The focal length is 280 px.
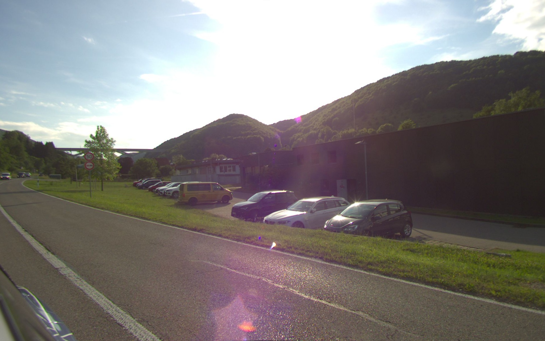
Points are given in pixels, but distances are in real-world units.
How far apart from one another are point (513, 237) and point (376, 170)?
42.7 feet

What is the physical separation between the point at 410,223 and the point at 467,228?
11.5 ft

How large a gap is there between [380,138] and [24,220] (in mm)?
22396

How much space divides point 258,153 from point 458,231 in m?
25.5

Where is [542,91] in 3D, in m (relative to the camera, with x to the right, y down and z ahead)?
(43.35, -11.93, 44.85)

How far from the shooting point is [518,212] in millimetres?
15756

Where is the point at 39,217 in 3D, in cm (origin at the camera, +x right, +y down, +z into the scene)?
(-847, 171, 1048)

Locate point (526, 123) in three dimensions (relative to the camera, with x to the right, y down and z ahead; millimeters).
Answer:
(13929, -2389, 15258)

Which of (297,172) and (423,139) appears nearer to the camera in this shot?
(423,139)

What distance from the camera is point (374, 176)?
2372 centimetres

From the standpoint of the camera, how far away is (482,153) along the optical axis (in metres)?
17.1

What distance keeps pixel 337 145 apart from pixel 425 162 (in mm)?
8697

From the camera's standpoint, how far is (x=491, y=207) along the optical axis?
16846mm

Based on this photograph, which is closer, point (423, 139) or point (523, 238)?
point (523, 238)

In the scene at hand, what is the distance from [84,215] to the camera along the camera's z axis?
35.9ft

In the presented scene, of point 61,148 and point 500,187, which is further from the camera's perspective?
point 61,148

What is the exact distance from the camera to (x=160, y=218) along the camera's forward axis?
378 inches

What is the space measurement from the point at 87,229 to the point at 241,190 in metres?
33.7

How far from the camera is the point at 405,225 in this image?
11.1 metres

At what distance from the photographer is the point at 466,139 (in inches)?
700

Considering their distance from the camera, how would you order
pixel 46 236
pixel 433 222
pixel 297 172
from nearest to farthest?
pixel 46 236 → pixel 433 222 → pixel 297 172

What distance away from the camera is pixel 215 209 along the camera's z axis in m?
22.8

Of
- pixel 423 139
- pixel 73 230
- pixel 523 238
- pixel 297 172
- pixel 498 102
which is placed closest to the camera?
pixel 73 230
